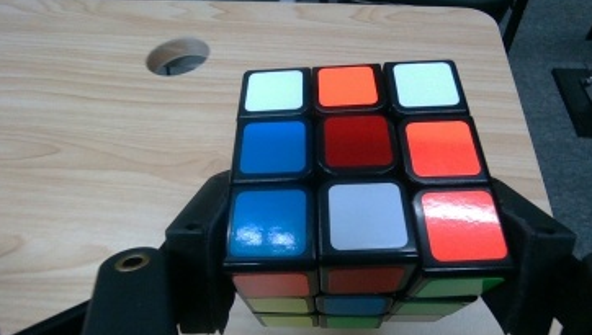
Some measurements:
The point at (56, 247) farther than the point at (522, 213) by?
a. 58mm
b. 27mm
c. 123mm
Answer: c
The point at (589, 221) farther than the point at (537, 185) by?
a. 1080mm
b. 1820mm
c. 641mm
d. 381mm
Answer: c
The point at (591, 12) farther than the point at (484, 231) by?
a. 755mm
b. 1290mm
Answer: b
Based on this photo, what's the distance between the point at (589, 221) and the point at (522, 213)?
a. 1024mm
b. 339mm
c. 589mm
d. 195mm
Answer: a
